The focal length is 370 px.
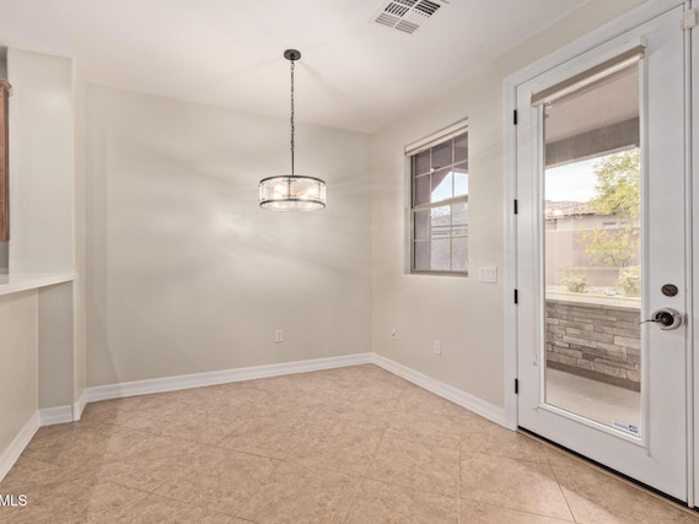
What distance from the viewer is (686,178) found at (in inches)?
75.9

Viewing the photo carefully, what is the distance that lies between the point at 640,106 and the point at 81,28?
11.6 feet

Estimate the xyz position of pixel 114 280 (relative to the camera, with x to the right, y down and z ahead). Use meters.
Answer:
(-2.17, 0.17, 3.32)

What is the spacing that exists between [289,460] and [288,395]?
1.15 metres

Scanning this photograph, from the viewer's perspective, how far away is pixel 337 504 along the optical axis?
190cm

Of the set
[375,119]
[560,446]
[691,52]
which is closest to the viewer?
[691,52]

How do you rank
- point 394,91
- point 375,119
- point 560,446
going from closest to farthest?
point 560,446 → point 394,91 → point 375,119

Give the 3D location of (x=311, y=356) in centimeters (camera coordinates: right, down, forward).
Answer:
(-45, 110, 426)

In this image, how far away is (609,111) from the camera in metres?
2.27

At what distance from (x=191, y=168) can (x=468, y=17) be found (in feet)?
8.96

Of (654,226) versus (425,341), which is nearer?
(654,226)

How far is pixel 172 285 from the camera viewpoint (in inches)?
140

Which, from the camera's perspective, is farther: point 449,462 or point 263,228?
point 263,228

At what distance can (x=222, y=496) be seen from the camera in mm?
1941

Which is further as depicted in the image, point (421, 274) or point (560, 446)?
point (421, 274)

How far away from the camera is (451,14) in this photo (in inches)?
96.1

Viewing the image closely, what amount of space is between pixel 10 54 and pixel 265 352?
3319 millimetres

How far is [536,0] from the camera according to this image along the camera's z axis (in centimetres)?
233

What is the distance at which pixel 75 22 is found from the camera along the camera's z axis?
241 cm

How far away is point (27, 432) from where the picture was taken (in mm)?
2464

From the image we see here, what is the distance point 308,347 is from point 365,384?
825 millimetres

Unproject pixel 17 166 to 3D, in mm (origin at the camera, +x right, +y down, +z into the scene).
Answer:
(-2520, -726, 2690)

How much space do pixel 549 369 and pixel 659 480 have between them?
2.43 feet
